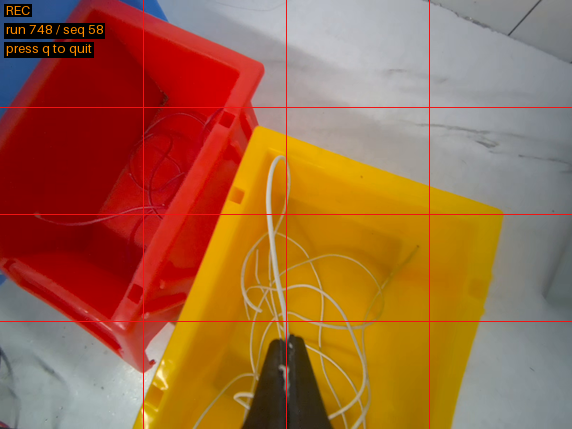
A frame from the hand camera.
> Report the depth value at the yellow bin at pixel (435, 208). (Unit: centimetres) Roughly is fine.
11 cm
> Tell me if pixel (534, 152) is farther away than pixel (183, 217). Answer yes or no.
Yes
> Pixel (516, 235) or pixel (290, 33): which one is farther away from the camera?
Pixel (290, 33)
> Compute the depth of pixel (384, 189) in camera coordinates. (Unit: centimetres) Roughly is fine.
11 cm
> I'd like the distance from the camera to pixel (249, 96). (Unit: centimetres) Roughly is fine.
12 cm
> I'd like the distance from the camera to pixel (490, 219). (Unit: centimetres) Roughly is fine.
10 cm
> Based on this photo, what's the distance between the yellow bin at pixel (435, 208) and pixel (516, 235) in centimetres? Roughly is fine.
12 cm
